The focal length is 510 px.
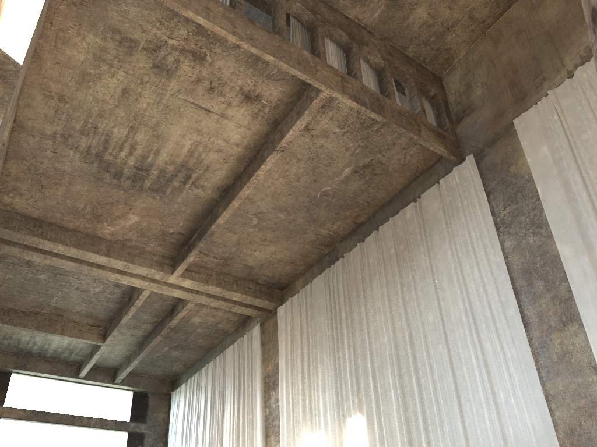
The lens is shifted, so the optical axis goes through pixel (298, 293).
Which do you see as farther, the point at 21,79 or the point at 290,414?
the point at 290,414

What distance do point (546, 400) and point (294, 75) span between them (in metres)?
6.77

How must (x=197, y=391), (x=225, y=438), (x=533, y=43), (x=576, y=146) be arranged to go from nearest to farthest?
(x=576, y=146) → (x=533, y=43) → (x=225, y=438) → (x=197, y=391)

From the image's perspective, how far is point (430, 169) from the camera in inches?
462

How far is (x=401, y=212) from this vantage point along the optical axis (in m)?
11.9

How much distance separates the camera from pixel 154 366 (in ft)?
70.1

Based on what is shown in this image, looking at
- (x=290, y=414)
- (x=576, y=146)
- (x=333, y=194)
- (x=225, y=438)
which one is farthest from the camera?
(x=225, y=438)

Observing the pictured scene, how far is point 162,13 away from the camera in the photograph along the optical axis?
27.5ft

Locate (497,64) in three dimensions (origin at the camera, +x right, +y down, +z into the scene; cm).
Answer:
(417, -479, 1076)

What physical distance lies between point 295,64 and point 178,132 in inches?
120

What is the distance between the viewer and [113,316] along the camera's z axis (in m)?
17.4

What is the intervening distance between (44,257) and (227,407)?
748 centimetres

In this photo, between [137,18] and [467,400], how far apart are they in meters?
8.60

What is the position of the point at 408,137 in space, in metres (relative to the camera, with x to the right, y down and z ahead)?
(2.19, -3.09, 10.17)

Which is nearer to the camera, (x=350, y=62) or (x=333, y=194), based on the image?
(x=350, y=62)

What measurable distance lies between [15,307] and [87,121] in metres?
8.96

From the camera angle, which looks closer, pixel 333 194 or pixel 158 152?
pixel 158 152

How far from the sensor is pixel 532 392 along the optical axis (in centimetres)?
809

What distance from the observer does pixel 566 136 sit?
872 cm

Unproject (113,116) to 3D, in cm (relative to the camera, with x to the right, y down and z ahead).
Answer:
(-367, -349, 1015)

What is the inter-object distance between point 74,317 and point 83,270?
13.5ft

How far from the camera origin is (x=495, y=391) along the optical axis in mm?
8685

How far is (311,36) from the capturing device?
1003 centimetres
